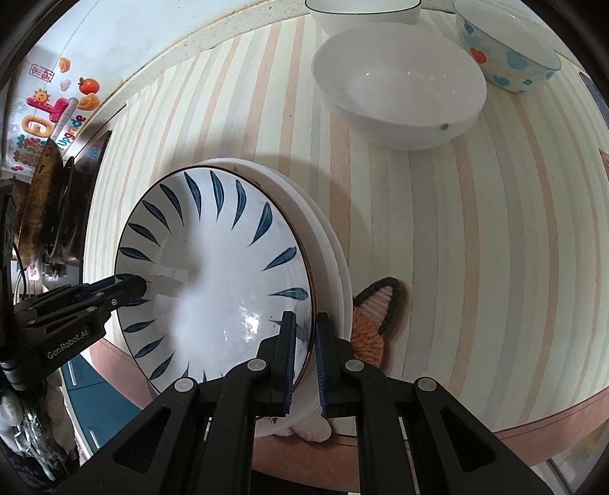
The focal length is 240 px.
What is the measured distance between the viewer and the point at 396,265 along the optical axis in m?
0.15

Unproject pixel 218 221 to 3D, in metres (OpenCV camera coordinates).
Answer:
(-0.058, -0.018, 0.151)

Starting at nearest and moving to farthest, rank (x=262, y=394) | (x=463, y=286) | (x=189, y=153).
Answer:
(x=262, y=394) → (x=463, y=286) → (x=189, y=153)

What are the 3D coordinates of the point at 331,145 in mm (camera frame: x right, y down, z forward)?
(21, -80, 172)

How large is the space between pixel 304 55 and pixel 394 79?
0.10m

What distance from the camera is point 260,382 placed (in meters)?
0.07

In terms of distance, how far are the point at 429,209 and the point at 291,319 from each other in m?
0.12

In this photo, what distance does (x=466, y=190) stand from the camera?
5.34 inches

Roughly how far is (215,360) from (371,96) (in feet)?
0.80

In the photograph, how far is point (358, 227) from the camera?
15.8 centimetres

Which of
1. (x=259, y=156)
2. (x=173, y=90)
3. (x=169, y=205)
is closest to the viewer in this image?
(x=169, y=205)

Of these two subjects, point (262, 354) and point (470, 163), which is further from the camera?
point (470, 163)

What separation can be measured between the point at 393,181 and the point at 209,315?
160 millimetres

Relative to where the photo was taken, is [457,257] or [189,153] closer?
[457,257]

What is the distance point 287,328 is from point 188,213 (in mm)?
116

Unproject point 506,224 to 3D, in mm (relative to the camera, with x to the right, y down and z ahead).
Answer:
(145, -18, 123)

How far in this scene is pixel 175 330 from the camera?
0.522ft

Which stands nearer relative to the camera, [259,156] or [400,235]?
[400,235]

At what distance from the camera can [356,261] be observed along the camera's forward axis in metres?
0.16

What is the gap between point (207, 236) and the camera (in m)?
0.16

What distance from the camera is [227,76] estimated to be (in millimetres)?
226

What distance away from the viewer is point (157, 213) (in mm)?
157

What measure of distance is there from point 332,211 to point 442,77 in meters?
0.17
